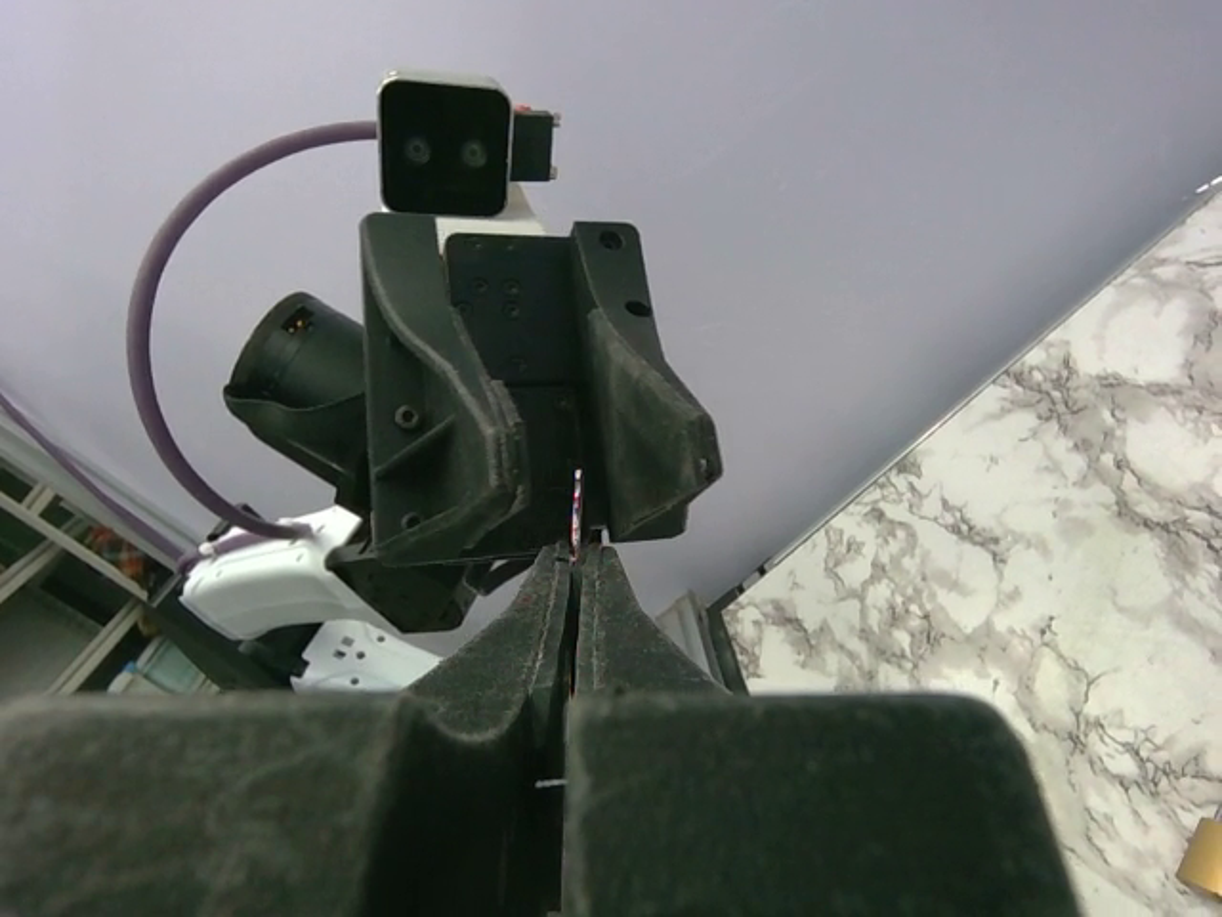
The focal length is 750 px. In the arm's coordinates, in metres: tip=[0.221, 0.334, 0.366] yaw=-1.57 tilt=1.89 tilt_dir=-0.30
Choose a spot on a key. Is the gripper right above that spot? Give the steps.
Key: at (577, 501)
Where the gripper would land: (587, 562)
Gap right in the picture ~ -0.017 m
Gap up in the picture ~ 0.063 m
Picture right, in the arm's axes = (cos(yaw), sin(yaw)) = (cos(-1.57), sin(-1.57)) = (0.001, -1.000)
Picture up, in the arm's axes = (-sin(yaw), cos(yaw)) = (1.000, 0.001)
Move = gap right * picture right + gap up * picture up = -0.017 * (0.001, -1.000) + 0.063 * (1.000, 0.001) = (0.063, 0.017) m
New position = tip + move = (0.221, 0.334) + (0.063, 0.017) = (0.284, 0.351) m
Distance to move = sqrt(0.063**2 + 0.017**2) = 0.065 m
Lined up (within 0.02 m)? 0.065 >= 0.02, so no
